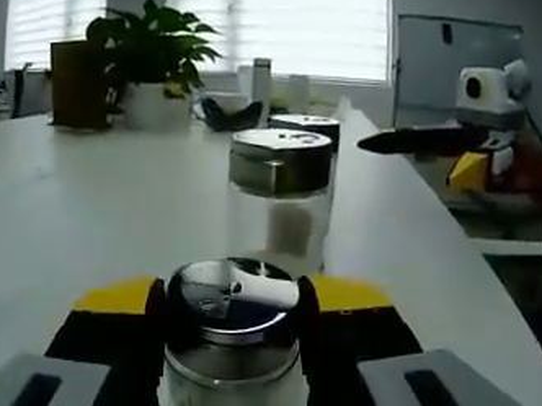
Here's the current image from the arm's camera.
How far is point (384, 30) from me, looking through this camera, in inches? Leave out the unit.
83.9
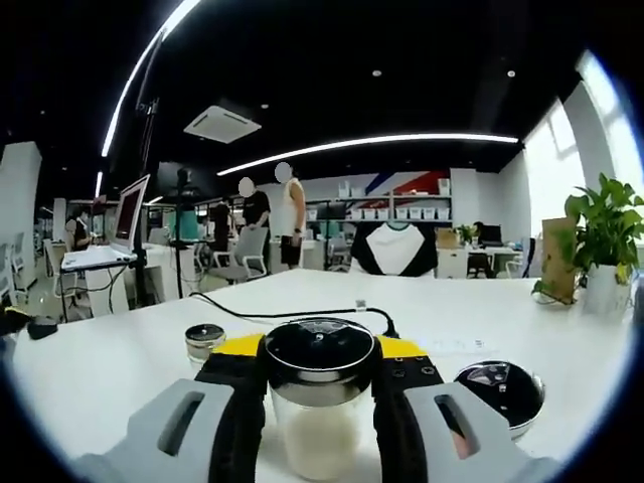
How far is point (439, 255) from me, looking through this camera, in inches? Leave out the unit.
91.0
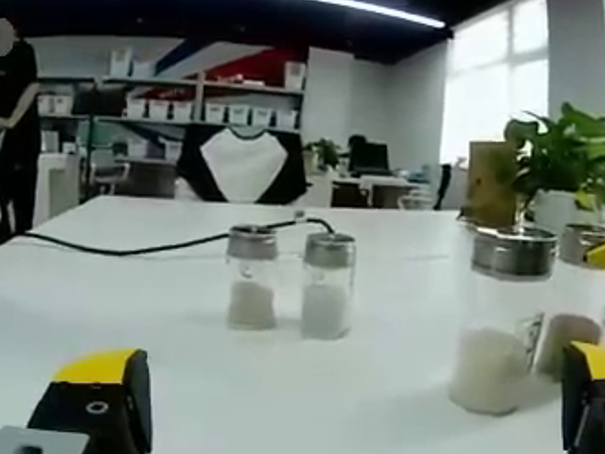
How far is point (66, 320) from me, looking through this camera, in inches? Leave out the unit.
11.9
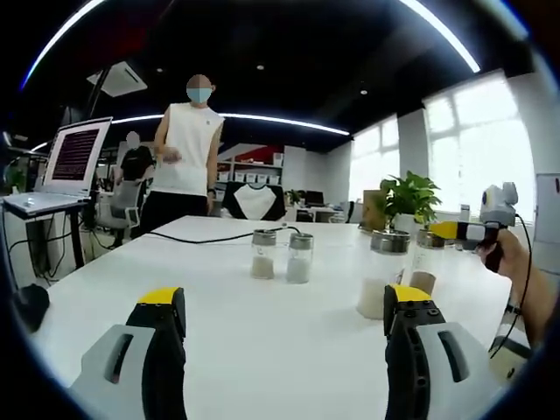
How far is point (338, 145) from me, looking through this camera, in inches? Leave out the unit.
189.8
